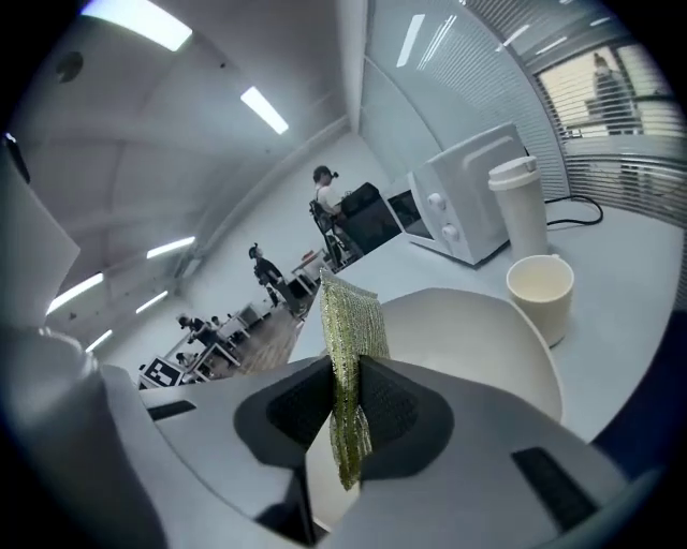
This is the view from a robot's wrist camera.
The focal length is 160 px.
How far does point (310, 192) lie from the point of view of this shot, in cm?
346.7 cm

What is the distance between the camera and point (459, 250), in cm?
32.8 cm

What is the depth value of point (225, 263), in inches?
164.1 in

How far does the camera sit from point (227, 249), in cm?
403.7 cm

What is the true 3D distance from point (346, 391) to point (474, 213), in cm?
36.4 cm

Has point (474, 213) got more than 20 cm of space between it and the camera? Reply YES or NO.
YES

